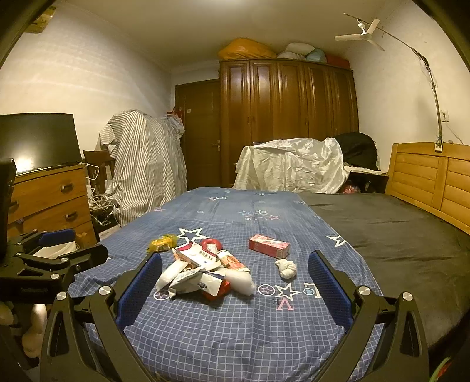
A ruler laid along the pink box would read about 13.6 centimeters.
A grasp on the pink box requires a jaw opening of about 5.8 centimeters.
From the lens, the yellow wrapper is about 52.9 centimeters away.
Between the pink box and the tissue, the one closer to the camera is the tissue.
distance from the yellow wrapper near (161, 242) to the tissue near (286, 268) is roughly 37.9 centimeters
